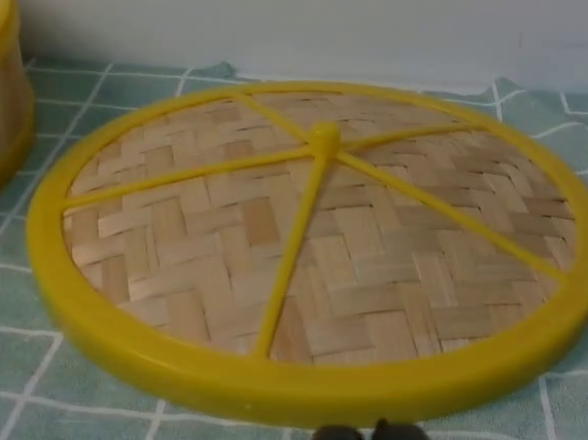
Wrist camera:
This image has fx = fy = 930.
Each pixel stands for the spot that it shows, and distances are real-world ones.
distance from pixel x=153, y=1 to pixel x=262, y=284 is roughly 27.4 cm
distance from pixel x=425, y=306 to pixel x=100, y=37 is roughly 32.6 cm
distance from pixel x=202, y=156 to pixel x=507, y=65 is roughly 23.0 cm
Between pixel x=153, y=1 and pixel x=425, y=306, the one that comes first in depth is pixel x=425, y=306.
Pixel x=558, y=256 appears at a camera distance of 37.9 cm.
The distance from the camera to pixel x=100, y=37 is 58.5 cm.
Pixel x=262, y=284 lies at roughly 35.2 cm from the camera.
